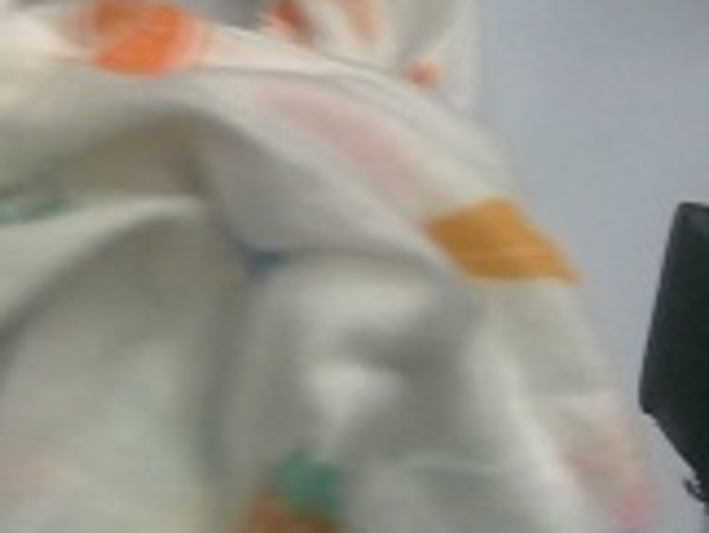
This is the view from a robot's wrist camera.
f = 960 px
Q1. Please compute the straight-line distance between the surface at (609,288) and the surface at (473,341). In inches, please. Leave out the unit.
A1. 1.6

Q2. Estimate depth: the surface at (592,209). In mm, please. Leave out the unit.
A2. 206

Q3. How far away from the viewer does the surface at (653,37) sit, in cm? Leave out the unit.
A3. 23.6

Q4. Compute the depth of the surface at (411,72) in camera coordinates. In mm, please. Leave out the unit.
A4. 205

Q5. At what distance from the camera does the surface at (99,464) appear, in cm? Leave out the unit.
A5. 14.5

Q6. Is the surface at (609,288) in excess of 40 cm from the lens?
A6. no

